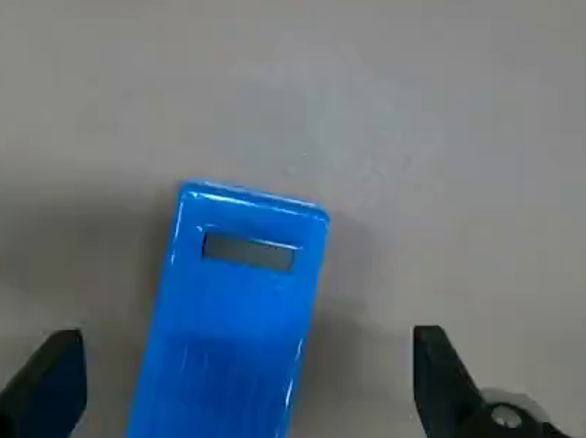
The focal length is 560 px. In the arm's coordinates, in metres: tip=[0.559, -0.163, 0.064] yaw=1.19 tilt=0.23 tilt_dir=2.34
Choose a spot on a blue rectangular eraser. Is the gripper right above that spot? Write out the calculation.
Blue rectangular eraser: pixel (233, 329)
Where the gripper would land: (251, 310)
Offset right in the picture ≈ -0.005 m
Offset up in the picture ≈ -0.006 m
Picture right, in the arm's axes = (cos(yaw), sin(yaw)) = (cos(1.19), sin(1.19)) = (0.372, 0.928)
Picture up, in the arm's axes = (-sin(yaw), cos(yaw)) = (-0.928, 0.372)
Move = offset right × picture right + offset up × picture up = -0.005 × (0.372, 0.928) + (-0.006) × (-0.928, 0.372) = (0.004, -0.007) m
Target = tip + move = (0.559, -0.163) + (0.004, -0.007) = (0.563, -0.170) m
Distance to move = √(0.004² + (-0.007)²) = 0.008 m
Lined up (within 0.02 m)? 0.008 < 0.02, so yes
